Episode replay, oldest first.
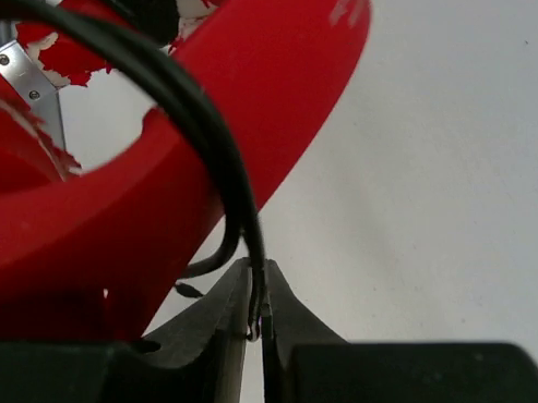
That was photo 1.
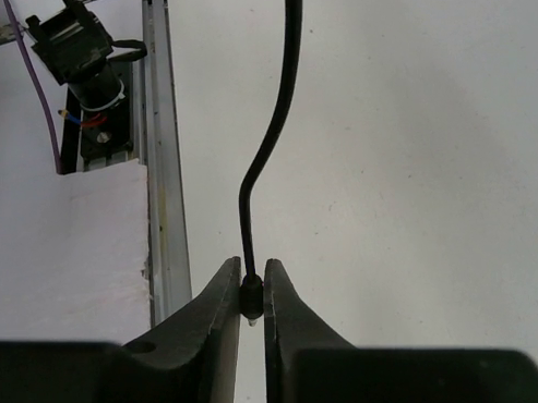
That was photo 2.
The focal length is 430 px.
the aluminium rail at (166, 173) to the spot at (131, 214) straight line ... 6.8 cm
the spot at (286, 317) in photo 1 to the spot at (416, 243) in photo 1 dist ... 33.8 cm
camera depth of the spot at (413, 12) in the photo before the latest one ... 53.1 cm
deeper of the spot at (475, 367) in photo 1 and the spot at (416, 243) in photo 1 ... The spot at (416, 243) in photo 1
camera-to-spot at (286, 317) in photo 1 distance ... 9.2 cm
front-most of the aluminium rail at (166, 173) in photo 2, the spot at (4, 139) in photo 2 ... The aluminium rail at (166, 173) in photo 2
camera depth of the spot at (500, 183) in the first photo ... 43.1 cm
